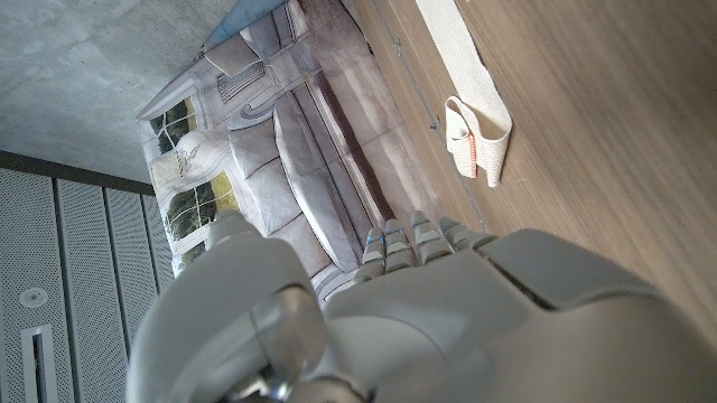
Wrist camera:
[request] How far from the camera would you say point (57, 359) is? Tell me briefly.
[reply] Maybe 995 mm.
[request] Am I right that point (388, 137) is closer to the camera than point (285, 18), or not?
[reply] yes
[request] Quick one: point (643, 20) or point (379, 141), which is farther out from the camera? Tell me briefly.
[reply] Farther: point (379, 141)
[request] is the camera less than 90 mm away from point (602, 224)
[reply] no
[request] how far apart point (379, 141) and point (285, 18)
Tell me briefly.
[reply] Just about 574 mm.
